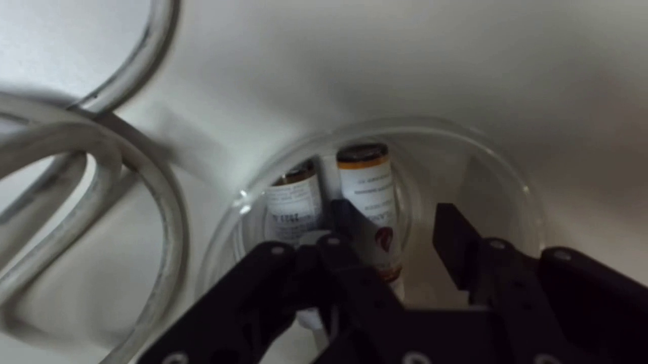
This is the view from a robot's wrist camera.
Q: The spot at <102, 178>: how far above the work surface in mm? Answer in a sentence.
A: Relative to the work surface, the height of the spot at <102, 178> is 16 mm.
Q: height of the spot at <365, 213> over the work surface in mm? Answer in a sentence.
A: The spot at <365, 213> is 26 mm above the work surface.
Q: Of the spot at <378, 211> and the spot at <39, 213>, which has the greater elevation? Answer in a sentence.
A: The one that's higher is the spot at <39, 213>.
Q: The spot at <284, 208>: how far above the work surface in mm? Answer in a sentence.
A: Relative to the work surface, the height of the spot at <284, 208> is 18 mm.
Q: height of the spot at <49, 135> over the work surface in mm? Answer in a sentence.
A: The spot at <49, 135> is 64 mm above the work surface.
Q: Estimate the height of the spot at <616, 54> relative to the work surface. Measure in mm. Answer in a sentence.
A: The spot at <616, 54> is 0 mm above the work surface.
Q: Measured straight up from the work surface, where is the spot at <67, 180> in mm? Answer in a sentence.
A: Relative to the work surface, the height of the spot at <67, 180> is 60 mm.
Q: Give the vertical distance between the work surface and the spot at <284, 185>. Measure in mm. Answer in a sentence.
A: The spot at <284, 185> is 17 mm above the work surface.
